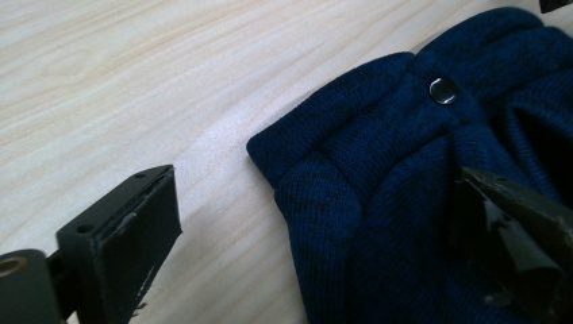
Distance from the point at (379, 272) to the metal snap at (441, 91)?
approximately 0.070 m
Need to know if the point at (127, 216) is further from the camera than the point at (219, 249).
no
